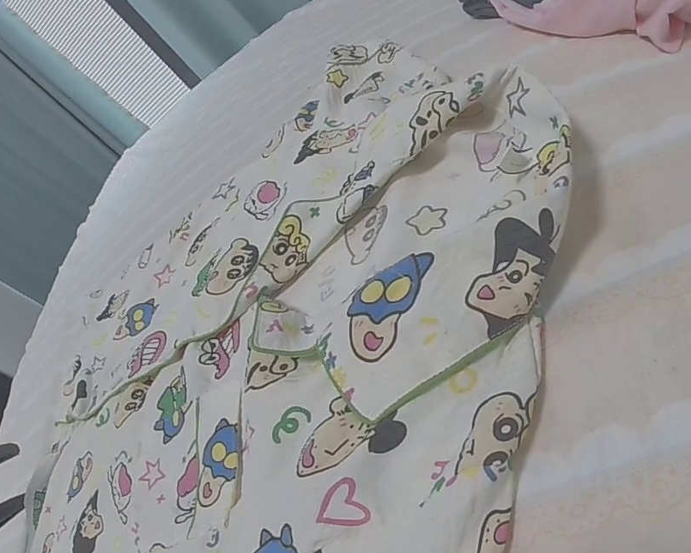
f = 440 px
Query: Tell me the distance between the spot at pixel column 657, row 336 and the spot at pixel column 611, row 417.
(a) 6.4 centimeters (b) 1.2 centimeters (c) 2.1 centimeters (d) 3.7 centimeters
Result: (d) 3.7 centimeters
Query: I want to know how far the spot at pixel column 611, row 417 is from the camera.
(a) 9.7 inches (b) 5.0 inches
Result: (b) 5.0 inches
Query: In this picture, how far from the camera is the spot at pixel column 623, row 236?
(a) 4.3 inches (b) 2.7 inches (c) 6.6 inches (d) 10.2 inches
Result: (c) 6.6 inches
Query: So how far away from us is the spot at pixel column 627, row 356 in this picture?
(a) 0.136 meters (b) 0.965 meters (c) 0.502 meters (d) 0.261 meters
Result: (a) 0.136 meters
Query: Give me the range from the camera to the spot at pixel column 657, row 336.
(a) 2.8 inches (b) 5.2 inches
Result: (b) 5.2 inches
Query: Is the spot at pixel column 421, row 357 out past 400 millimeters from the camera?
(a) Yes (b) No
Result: (b) No
